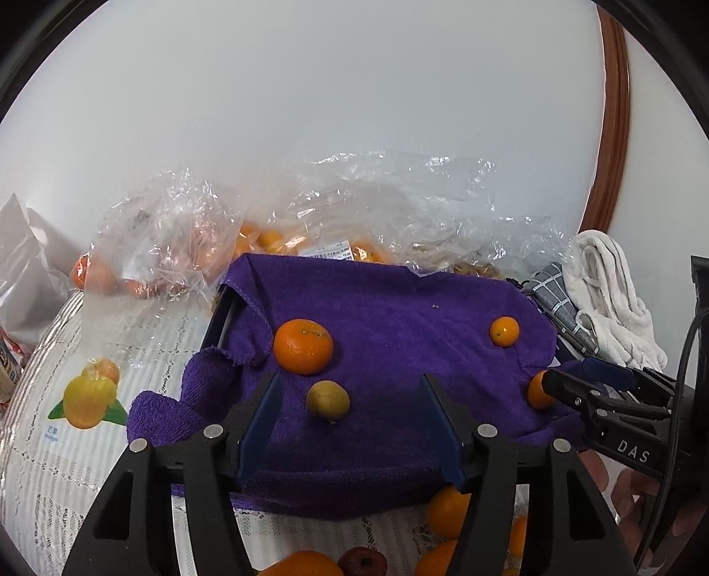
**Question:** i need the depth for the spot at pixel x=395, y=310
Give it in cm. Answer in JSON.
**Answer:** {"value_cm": 27.0}

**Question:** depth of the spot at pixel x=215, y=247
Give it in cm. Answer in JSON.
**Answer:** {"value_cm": 23.1}

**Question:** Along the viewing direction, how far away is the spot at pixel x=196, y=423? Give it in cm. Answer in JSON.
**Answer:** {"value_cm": 10.6}

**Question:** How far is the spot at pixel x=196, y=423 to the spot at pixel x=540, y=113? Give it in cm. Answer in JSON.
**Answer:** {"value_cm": 61.2}

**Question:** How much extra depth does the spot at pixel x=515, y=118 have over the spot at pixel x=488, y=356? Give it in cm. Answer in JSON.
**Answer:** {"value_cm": 8.1}

